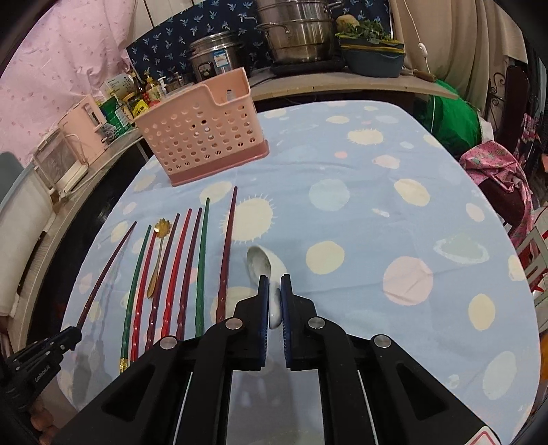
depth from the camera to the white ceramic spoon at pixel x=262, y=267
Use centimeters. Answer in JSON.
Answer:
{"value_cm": 15.4}
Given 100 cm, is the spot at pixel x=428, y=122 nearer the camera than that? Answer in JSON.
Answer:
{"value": true}
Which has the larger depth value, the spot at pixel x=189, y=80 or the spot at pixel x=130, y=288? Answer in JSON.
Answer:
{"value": "spot at pixel x=189, y=80"}
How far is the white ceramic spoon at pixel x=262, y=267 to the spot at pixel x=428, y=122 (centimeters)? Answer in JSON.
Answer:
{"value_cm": 88.2}
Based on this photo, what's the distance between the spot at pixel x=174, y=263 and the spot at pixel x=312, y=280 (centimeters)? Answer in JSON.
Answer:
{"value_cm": 15.9}
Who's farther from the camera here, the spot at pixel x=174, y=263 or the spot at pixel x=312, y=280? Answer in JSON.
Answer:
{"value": "spot at pixel x=174, y=263"}
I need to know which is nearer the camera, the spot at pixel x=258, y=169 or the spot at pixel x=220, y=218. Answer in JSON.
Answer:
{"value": "spot at pixel x=220, y=218"}
